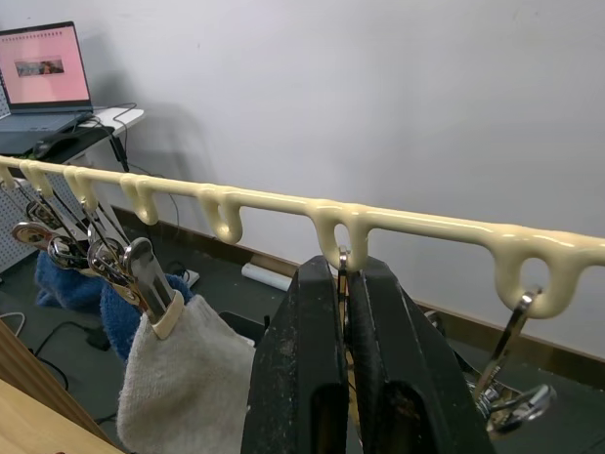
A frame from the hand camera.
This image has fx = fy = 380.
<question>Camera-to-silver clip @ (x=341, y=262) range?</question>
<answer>8.7 centimeters.</answer>
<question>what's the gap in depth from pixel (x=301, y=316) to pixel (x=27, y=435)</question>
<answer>26.0 centimeters.</answer>
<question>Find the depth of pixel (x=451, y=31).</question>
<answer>66.8 centimeters.</answer>
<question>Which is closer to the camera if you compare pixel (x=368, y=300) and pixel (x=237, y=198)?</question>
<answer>Pixel (x=368, y=300).</answer>
